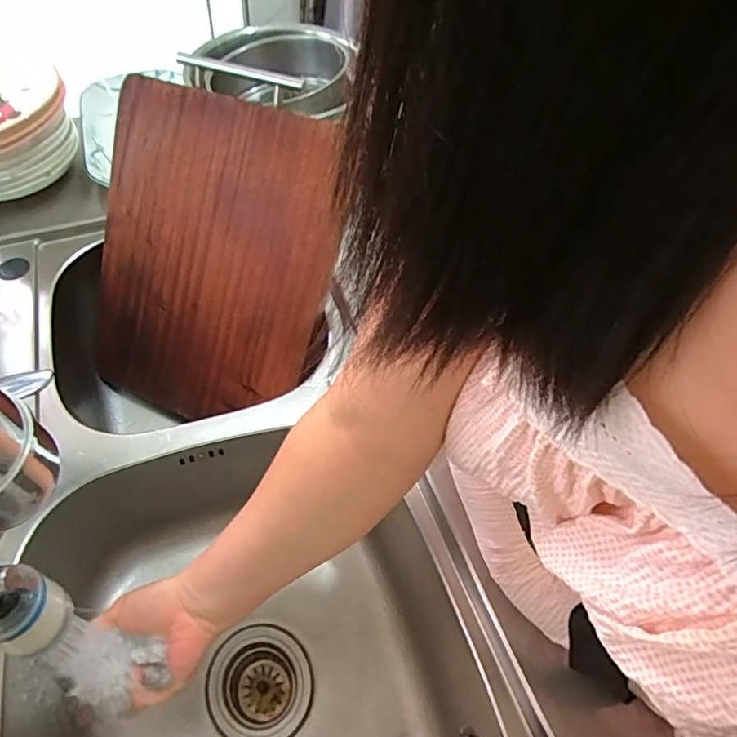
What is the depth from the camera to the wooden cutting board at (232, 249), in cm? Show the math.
Edge pixels: (191, 86), (191, 421)
Physical span parallel to the image plane ≈ 40.0 cm
Span in pixels = 421 - 86 = 335 px
Focal length ≈ 530 px
Depth = focal length × physical span / span in pixels = 530 × 40.0 / 335 = 63.3 cm
